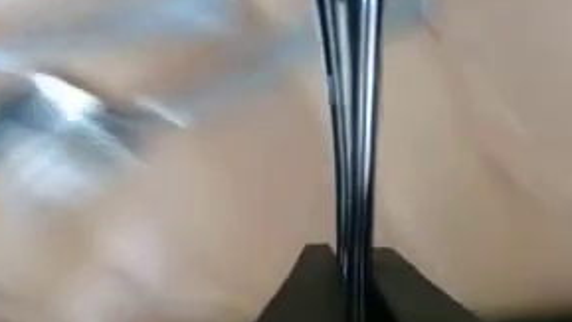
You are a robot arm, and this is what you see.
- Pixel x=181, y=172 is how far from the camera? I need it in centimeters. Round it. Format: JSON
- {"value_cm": 27}
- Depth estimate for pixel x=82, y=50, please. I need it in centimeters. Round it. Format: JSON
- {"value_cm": 24}
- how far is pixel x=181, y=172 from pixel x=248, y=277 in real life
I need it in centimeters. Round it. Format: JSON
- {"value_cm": 7}
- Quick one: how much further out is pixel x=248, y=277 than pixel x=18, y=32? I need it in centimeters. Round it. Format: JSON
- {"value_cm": 7}
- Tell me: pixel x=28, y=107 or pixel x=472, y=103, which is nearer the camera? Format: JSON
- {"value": "pixel x=472, y=103"}
